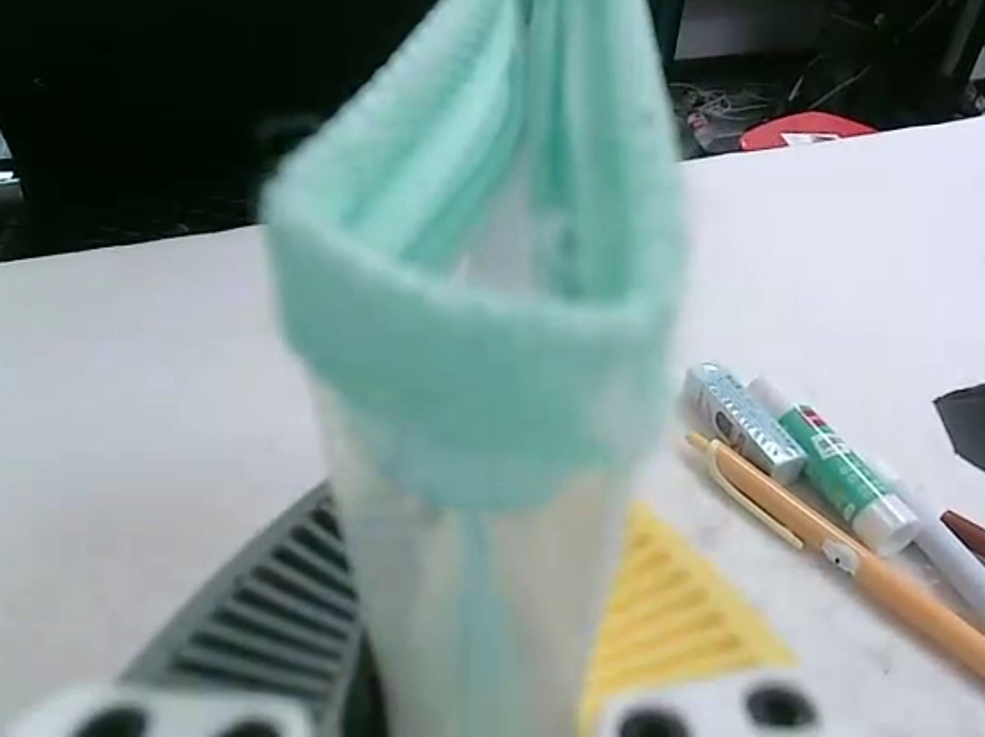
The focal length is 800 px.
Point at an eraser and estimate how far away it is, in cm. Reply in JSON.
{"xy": [743, 422], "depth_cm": 32.2}
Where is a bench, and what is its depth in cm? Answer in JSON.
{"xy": [127, 419], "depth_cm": 32.5}
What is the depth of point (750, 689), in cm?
8.1
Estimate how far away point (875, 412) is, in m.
0.353
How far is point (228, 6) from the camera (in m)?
0.514
